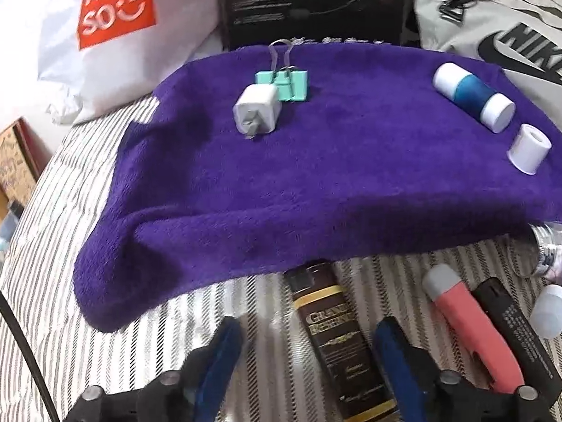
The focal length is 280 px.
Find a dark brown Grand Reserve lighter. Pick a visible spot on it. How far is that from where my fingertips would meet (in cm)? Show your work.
Where the fingertips would meet: pixel (309, 323), depth: about 13.1 cm
Dark brown Grand Reserve lighter: pixel (342, 351), depth: about 10.9 cm
Forward = object depth - fingertip depth = 10.9 - 13.1 = -2.2 cm
Right of the fingertips: about 1.4 cm
Down from the fingertips: about 0.6 cm
Total distance = sqrt(forward^2 + right^2 + down^2) = sqrt((-2.2)^2 + 1.4^2 + 0.6^2) = 2.7 cm
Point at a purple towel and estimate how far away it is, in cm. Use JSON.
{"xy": [376, 166], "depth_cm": 17.0}
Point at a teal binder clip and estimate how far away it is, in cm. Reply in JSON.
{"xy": [291, 82], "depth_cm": 20.0}
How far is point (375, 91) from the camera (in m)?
0.22
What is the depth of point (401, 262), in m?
0.14
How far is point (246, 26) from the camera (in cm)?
24.0
